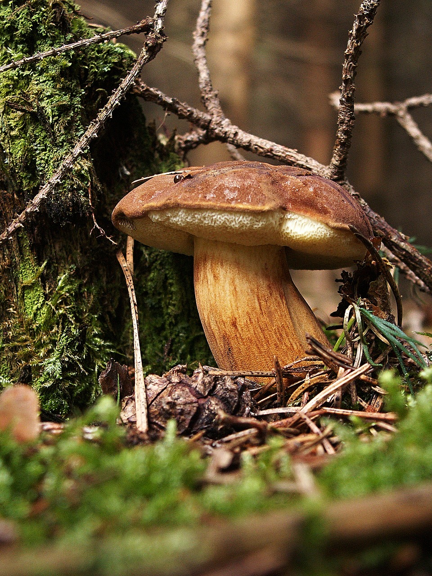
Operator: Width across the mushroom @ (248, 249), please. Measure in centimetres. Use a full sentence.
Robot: The true width of the mushroom @ (248, 249) is 8.5 centimetres.
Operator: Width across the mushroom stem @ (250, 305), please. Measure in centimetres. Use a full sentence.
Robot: The true width of the mushroom stem @ (250, 305) is 3.7 centimetres.
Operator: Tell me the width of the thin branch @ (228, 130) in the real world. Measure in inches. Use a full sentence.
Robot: To fit around the thin branch @ (228, 130), the fingers should spread 0.3 inches.
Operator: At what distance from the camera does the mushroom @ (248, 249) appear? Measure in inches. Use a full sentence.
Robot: The z-distance from the camera to the mushroom @ (248, 249) is 9.0 inches.
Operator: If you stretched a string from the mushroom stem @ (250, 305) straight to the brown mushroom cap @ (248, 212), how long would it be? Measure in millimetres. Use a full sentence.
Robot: Measured in 3D, the distance from the mushroom stem @ (250, 305) to the brown mushroom cap @ (248, 212) is 43 millimetres.
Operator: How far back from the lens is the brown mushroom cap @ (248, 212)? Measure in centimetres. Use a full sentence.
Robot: The camera is separated from the brown mushroom cap @ (248, 212) by 19.8 centimetres.
